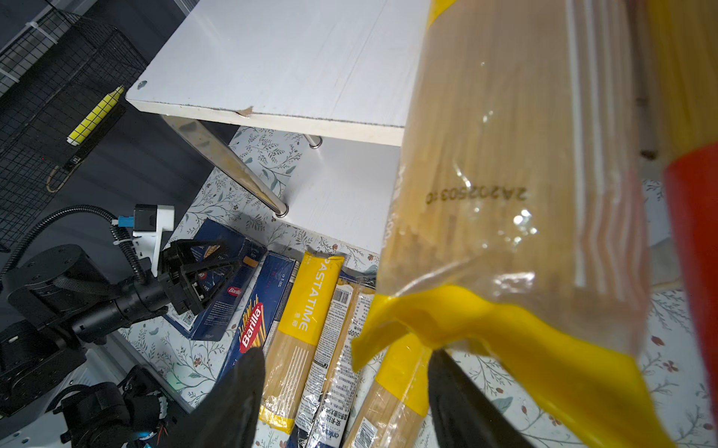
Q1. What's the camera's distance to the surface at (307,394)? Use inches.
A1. About 15.6 inches from the camera.

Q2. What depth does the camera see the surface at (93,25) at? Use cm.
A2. It's roughly 49.3 centimetres from the lens.

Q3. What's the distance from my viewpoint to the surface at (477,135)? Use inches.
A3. 3.2 inches, roughly.

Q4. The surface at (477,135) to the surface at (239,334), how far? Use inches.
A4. approx 19.8 inches

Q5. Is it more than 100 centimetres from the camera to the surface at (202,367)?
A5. No

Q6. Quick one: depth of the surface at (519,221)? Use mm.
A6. Maybe 66 millimetres.

